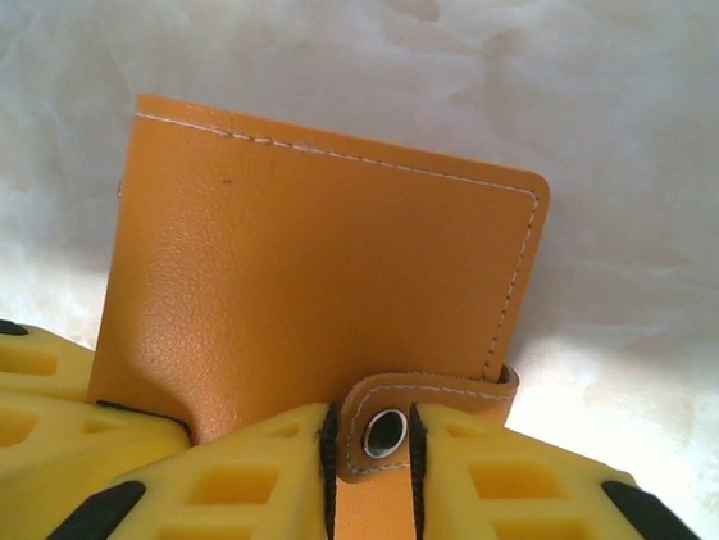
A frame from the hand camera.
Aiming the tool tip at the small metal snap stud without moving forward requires 2 mm right and 1 mm down.
